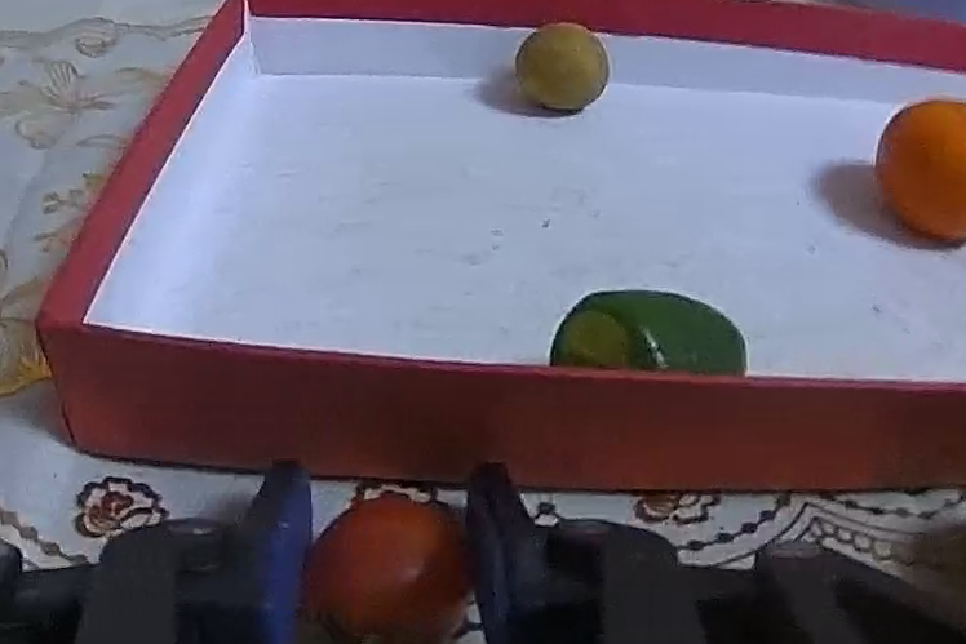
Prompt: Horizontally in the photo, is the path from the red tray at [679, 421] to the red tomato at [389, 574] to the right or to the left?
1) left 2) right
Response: 1)

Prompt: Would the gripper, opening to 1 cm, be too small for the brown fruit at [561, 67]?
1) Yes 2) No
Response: 1)

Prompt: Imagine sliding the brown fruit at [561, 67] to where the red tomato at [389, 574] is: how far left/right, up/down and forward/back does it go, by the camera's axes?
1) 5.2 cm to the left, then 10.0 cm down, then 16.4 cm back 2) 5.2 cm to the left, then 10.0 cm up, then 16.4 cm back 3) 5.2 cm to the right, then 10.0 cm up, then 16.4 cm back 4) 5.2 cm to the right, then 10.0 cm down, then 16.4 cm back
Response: 1)

